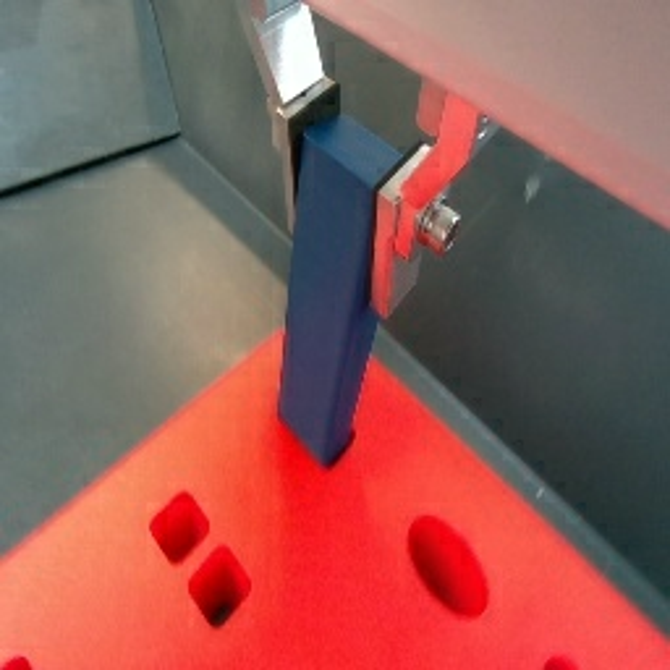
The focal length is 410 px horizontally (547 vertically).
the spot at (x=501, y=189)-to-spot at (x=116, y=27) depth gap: 13.7 cm
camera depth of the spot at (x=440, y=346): 28.8 cm
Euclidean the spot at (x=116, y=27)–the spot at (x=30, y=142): 12.0 cm
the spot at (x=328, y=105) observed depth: 13.1 cm
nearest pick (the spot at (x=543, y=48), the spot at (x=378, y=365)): the spot at (x=543, y=48)
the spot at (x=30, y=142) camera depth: 33.6 cm
